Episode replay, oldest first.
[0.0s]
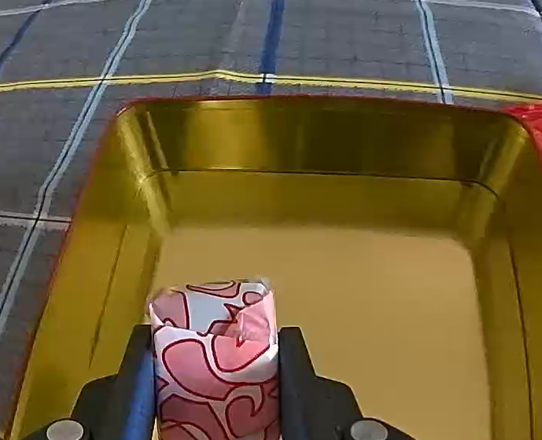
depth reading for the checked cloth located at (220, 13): 31.8 centimetres
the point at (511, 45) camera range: 28.6 centimetres
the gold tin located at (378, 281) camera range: 19.6 centimetres
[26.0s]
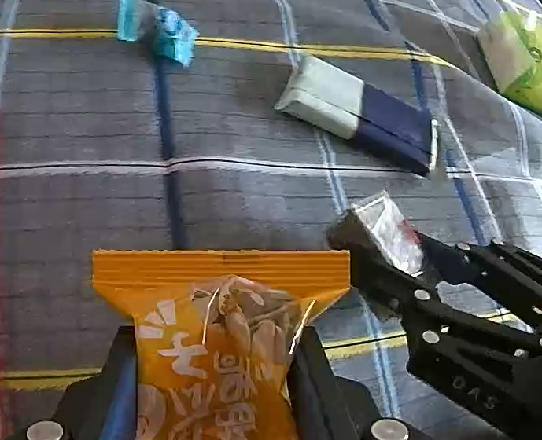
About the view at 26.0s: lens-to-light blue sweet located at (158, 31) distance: 28.2 centimetres
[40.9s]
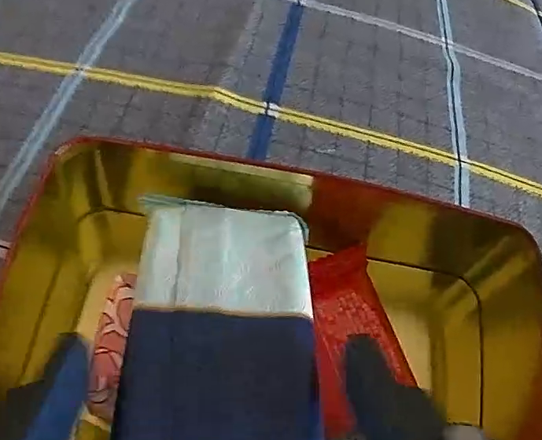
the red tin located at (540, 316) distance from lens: 14.6 centimetres
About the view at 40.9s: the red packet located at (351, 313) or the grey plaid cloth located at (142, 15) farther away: the grey plaid cloth
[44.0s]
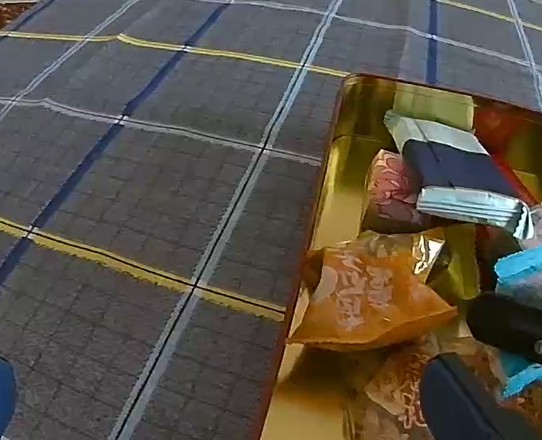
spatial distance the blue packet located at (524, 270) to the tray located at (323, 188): 9.8 centimetres
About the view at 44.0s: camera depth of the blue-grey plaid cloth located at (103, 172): 28.6 centimetres
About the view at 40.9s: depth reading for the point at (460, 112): 26.0 centimetres
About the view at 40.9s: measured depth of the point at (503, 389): 15.8 centimetres
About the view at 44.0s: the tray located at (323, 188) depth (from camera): 22.2 centimetres
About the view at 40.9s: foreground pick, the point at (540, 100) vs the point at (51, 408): the point at (51, 408)
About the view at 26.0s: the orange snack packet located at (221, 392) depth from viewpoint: 10.4 centimetres
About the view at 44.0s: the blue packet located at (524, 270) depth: 16.6 centimetres
